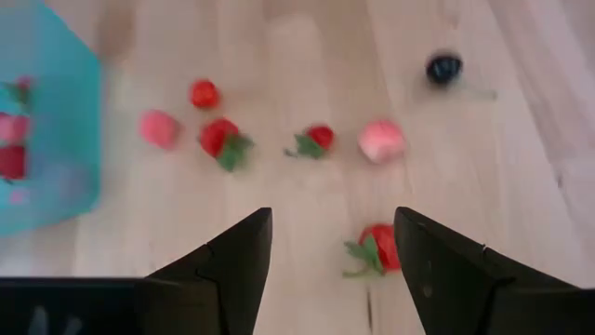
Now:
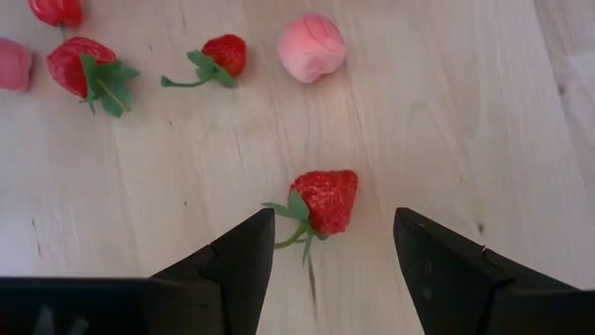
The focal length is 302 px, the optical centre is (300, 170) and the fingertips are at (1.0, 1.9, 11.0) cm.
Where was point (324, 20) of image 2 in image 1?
[392, 124]
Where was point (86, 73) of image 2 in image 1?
[224, 142]
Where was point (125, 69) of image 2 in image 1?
[246, 140]
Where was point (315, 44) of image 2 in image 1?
[385, 138]
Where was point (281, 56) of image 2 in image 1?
[360, 143]
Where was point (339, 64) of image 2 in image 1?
[399, 153]
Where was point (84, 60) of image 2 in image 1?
[226, 133]
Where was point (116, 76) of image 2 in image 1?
[239, 145]
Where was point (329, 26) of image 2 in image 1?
[396, 128]
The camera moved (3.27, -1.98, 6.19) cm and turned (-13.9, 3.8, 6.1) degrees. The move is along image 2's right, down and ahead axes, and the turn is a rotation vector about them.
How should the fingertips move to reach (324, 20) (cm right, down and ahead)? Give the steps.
In image 1: (392, 124)
Lens distortion: small
Corrected for the turn = (392, 124) rotated by (13.9, -3.8, -6.1) degrees = (367, 37)
Shift in x = 367 - 324 = 43 px
Pixels from centre = 367 - 300 = 67 px
Depth = (focal length * move right - pixels from centre * move ahead) / shift = (302 * 3.27 - 67 * 6.19) / 43 = (987.54 - 414.73) / 43 = 572.81 / 43 = 13.3 cm
Right of the camera = (x - centre x) * depth / focal length = (324 - 300) * 13.3 / 302 = 1.1 cm
Down from the camera = (y - centre y) * depth / focal length = (20 - 170) * 13.3 / 302 = -6.6 cm
Offset = (right, down, depth) - fingertips = (1.1, -6.6, 13.3) - (1.0, 1.9, 11.0) = (0.1, -8.5, 2.3) cm
Would closing now pinch that exact spot? no
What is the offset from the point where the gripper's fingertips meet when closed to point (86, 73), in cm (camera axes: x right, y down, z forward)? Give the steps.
In image 1: (224, 142)
Lens distortion: small
Corrected for the turn = (224, 142) rotated by (13.9, -3.8, -6.1) degrees = (191, 74)
Shift in x = 191 - 86 = 105 px
Pixels from centre = 191 - 300 = -109 px
Depth = (focal length * move right - pixels from centre * move ahead) / shift = (302 * 3.27 - (-109) * 6.19) / 105 = (987.54 - (-674.71)) / 105 = 1662.25 / 105 = 15.8 cm
Right of the camera = (x - centre x) * depth / focal length = (86 - 300) * 15.8 / 302 = -11.2 cm
Down from the camera = (y - centre y) * depth / focal length = (73 - 170) * 15.8 / 302 = -5.1 cm
Offset = (right, down, depth) - fingertips = (-11.2, -5.1, 15.8) - (1.0, 1.9, 11.0) = (-12.2, -7.0, 4.8) cm
Would closing now pinch that exact spot? no
